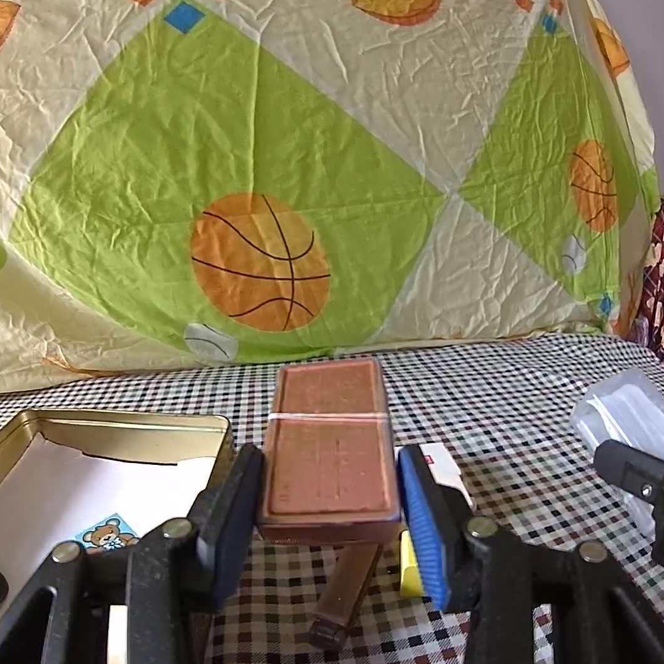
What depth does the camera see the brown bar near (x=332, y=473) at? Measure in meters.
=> 0.112 m
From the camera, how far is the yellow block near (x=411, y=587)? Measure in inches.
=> 6.6 in
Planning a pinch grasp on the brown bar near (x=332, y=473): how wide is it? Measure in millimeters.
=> 40 mm
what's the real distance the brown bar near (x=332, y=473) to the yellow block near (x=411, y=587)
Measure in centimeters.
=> 10.7 cm
